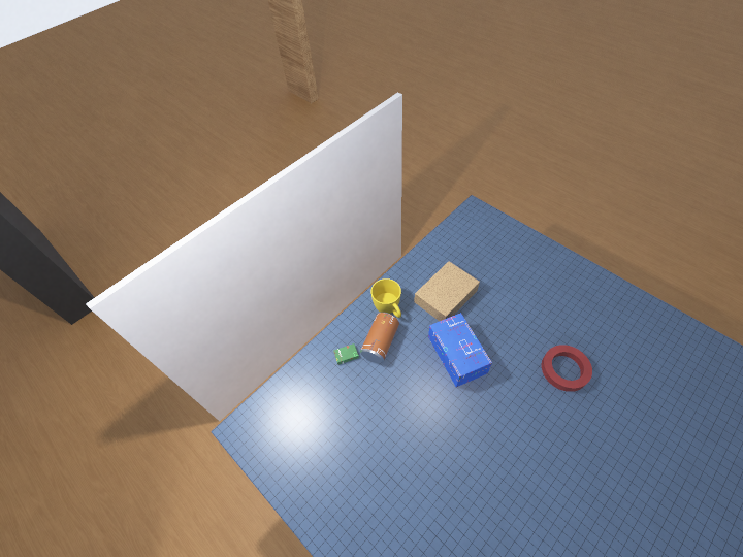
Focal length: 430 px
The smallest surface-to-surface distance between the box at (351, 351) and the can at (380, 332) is 0.9 cm.
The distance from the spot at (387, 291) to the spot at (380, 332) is 17.0 cm.
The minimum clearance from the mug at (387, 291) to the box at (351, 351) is 12.0 cm.
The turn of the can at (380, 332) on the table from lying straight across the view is 68 deg.
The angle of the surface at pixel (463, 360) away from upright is 90 deg.
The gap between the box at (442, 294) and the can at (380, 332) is 9.0 cm.
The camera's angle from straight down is 35 deg.
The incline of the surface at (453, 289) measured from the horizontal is 0 deg.
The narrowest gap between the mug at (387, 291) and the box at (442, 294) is 3.9 cm.
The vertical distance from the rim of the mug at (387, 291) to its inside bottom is 5.9 cm.
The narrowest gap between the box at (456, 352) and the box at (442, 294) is 1.5 cm.
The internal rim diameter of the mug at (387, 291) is 7.7 cm.
